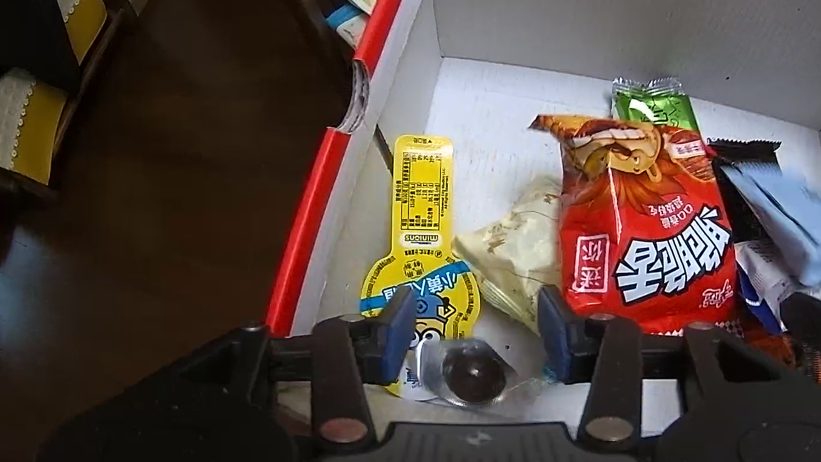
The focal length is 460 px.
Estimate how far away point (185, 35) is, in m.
1.27
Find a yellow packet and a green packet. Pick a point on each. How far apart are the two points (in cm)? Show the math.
Yellow packet: at (420, 259), depth ≈ 19.7 cm
Green packet: at (658, 100), depth ≈ 24.0 cm
Difference across the image ≈ 15.2 cm
Depth difference = 24.0 − 19.7 = 4.3 cm
Straight-line distance = √(difference across the image² + depth difference²) = √(15.2² + 4.3²) = 15.8 cm
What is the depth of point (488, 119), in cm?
26.3
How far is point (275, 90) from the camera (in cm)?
115.5
